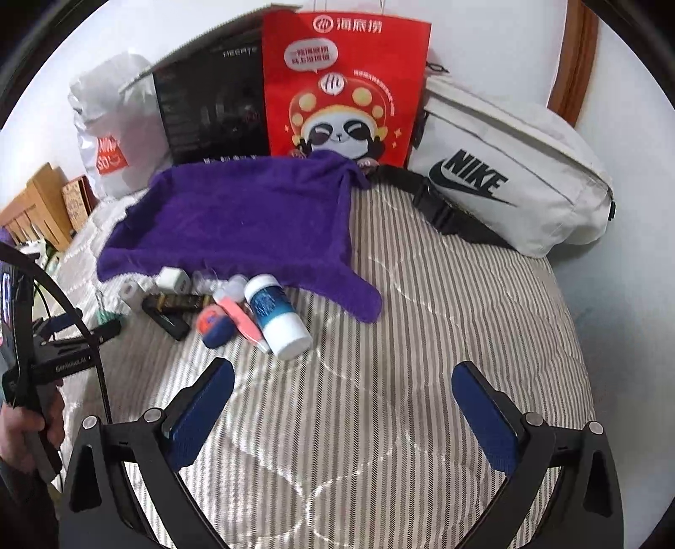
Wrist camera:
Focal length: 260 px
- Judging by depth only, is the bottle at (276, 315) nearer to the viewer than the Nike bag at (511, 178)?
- yes
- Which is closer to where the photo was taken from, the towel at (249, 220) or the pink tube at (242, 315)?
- The pink tube is closer to the camera.
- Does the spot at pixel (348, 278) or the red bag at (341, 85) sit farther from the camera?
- It's the red bag at (341, 85).
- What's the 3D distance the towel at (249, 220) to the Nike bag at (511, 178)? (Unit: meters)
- Approximately 0.357 m.
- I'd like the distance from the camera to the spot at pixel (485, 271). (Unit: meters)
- About 0.300 m.
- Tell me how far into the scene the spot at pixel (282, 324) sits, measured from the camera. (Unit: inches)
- Maybe 8.3 in.
